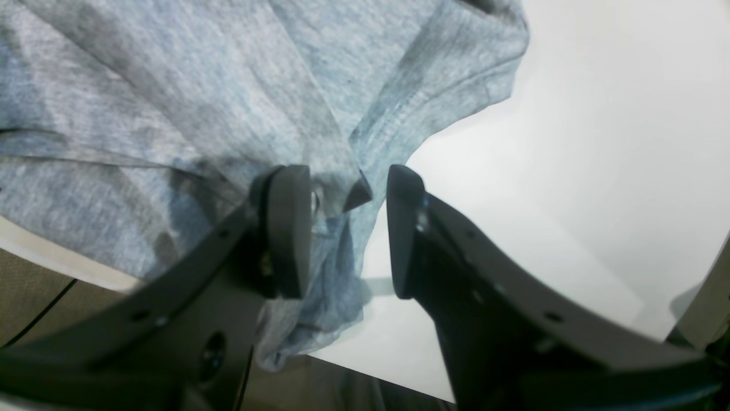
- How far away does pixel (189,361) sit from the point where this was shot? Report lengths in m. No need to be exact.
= 0.06
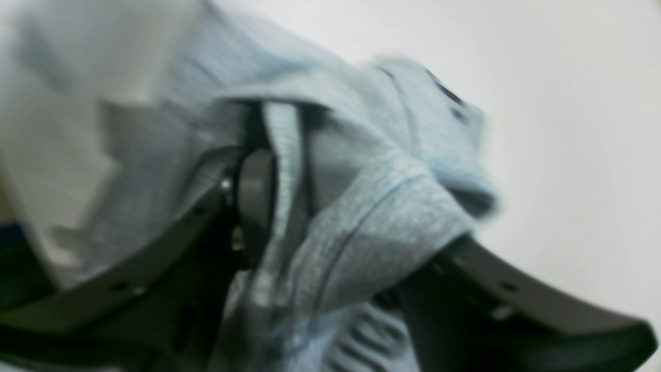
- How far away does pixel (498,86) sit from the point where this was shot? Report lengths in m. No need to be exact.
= 0.20
